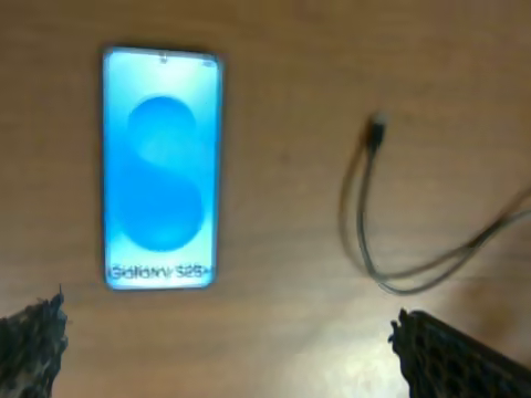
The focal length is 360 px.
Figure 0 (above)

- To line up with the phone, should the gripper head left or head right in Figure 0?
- left
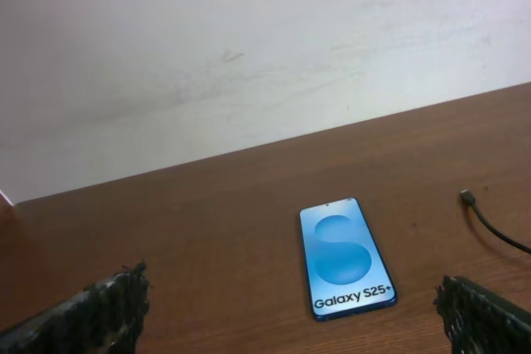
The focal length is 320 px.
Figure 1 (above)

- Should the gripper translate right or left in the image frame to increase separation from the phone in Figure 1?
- left
